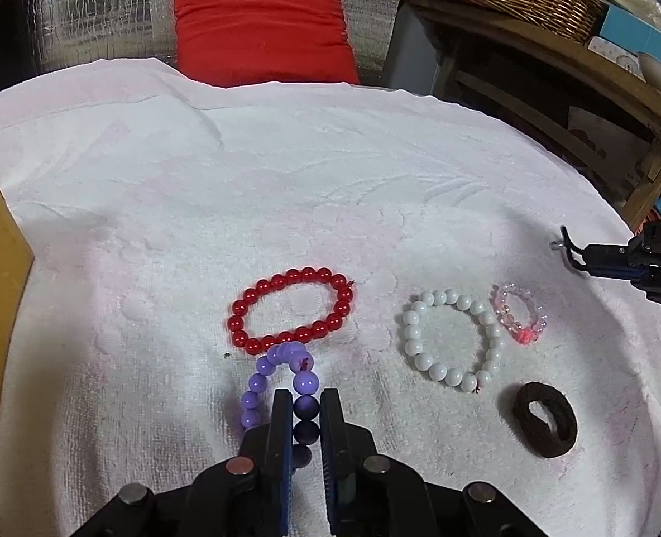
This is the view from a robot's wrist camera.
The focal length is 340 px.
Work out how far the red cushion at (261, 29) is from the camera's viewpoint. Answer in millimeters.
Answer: 599 mm
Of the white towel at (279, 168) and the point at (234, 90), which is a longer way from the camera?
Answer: the point at (234, 90)
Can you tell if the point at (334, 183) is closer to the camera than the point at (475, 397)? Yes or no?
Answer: no
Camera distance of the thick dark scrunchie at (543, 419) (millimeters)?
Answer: 155 mm
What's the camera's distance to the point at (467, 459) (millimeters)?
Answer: 139 mm
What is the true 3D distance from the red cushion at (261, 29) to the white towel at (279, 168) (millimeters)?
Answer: 540 mm
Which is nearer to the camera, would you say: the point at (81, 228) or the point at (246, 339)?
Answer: the point at (246, 339)
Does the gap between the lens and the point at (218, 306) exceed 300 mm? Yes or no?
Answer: no
